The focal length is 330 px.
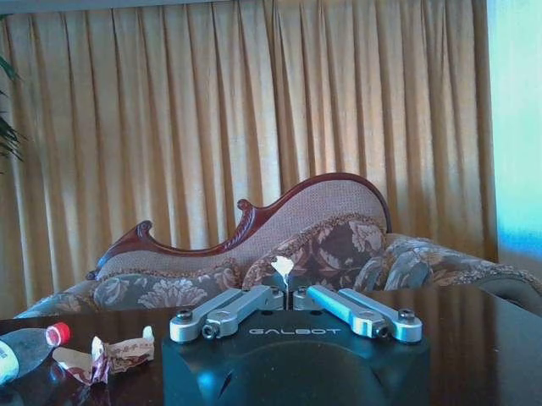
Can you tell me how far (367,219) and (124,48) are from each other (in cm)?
201.9

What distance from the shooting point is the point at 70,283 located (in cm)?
237.2

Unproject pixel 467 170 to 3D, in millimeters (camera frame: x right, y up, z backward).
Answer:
(1469, 254, -2415)

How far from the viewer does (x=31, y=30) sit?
2283mm

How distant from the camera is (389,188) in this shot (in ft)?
7.94

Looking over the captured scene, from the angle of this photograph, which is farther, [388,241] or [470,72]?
[470,72]

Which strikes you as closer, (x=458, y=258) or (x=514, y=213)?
(x=458, y=258)

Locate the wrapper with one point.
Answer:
(114, 353)

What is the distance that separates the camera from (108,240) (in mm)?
2377

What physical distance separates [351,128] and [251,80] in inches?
31.21

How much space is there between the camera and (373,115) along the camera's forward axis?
2.39 m

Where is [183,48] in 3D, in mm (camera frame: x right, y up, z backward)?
(-590, 1100, -2315)

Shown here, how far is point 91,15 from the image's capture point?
2288 mm

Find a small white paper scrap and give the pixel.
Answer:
(282,267)

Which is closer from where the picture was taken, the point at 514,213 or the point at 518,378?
the point at 518,378

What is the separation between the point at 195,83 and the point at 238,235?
1182mm

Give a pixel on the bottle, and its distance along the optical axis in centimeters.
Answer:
(25, 346), 44.6 centimeters

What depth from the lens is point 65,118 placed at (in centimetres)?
232.0

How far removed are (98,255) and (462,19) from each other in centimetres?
312.5

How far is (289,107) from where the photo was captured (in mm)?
2375
